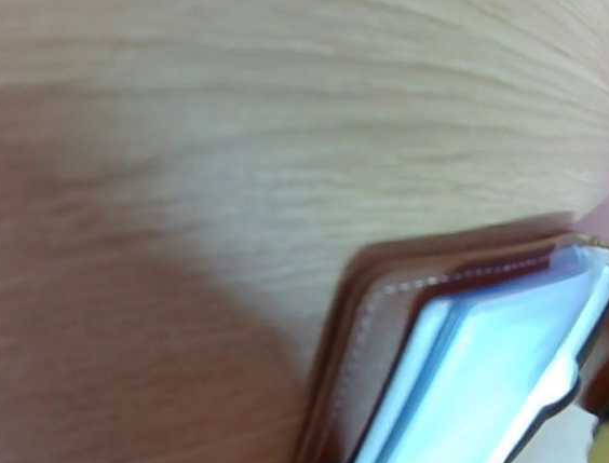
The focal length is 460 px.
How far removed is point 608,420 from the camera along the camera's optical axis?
112mm

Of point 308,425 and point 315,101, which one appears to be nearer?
point 315,101

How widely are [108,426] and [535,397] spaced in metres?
0.12

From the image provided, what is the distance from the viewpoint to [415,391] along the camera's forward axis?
0.253 ft

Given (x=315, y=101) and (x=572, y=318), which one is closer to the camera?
(x=315, y=101)

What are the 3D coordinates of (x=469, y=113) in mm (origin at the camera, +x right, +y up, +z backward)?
(23, 17, -60)

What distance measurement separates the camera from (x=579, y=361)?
0.12 meters

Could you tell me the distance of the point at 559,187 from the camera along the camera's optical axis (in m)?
0.09

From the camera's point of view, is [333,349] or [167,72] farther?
[333,349]

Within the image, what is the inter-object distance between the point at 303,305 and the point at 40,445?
0.135 feet

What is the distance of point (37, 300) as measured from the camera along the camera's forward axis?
0.04m

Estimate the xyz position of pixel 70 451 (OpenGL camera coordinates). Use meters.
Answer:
(-0.032, -0.029, -0.049)

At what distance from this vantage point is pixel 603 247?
0.326ft

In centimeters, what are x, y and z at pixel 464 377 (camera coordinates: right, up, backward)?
(3.2, -2.9, -8.3)

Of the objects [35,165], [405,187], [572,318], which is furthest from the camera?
[572,318]

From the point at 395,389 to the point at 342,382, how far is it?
11 mm

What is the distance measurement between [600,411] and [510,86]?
0.13 metres

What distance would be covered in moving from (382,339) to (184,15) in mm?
54

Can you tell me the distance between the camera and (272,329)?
59 millimetres

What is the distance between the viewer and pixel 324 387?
70mm

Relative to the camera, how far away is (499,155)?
0.227ft

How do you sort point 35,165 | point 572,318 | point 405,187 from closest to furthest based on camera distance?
point 35,165 → point 405,187 → point 572,318
